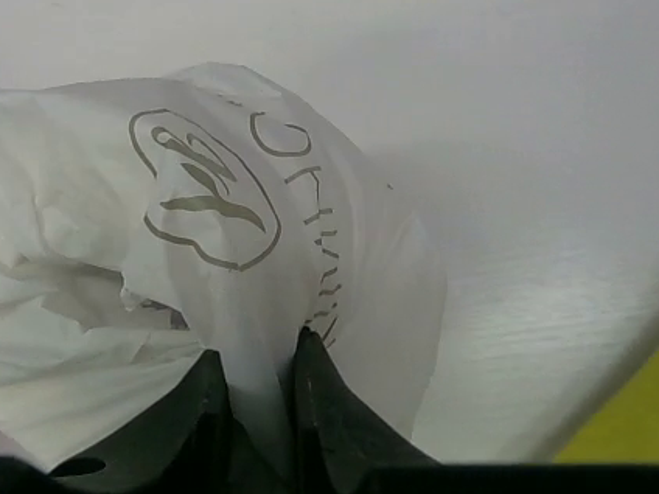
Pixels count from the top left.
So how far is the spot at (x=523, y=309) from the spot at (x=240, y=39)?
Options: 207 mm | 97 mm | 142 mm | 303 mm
207 mm

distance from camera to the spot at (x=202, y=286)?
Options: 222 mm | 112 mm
112 mm

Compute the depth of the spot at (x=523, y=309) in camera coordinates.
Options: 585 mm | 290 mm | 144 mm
290 mm

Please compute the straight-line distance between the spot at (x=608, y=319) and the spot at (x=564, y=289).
22 mm.

